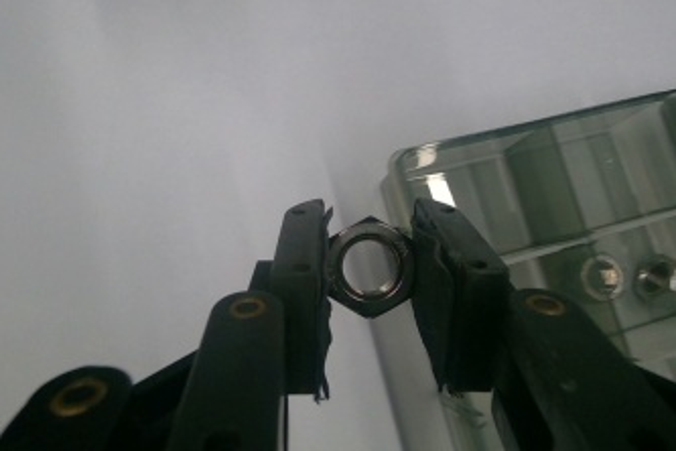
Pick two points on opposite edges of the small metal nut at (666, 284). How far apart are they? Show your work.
Real size ≈ 2.3 cm
Edge pixels: (658, 306), (675, 260)
Size in pixels = √((675 - 658)² + (306 - 260)²) = 49 px
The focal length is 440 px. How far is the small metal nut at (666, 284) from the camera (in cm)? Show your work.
Depth = focal length · real size / size in pixels = 440 · 2.3 / 49 = 20.7 cm
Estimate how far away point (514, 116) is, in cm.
21.9
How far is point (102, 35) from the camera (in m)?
0.202
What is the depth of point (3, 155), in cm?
18.8
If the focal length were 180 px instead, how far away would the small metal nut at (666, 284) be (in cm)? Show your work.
Depth = focal length · real size / size in pixels = 180 · 2.3 / 49 = 8.4 cm
